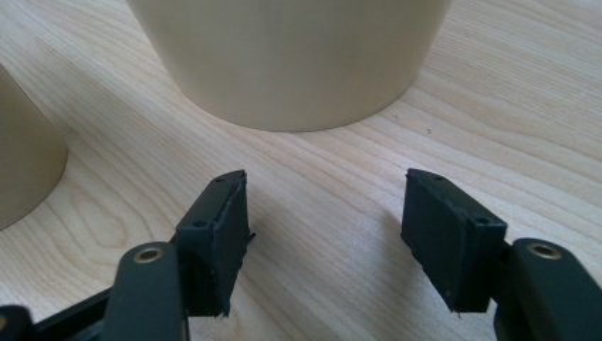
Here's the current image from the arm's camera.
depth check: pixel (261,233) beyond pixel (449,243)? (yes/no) Yes.
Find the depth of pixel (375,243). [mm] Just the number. 105
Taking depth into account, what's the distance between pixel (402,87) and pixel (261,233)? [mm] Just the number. 86
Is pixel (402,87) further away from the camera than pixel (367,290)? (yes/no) Yes.
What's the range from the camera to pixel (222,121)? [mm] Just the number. 133
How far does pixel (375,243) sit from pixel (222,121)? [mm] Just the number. 80
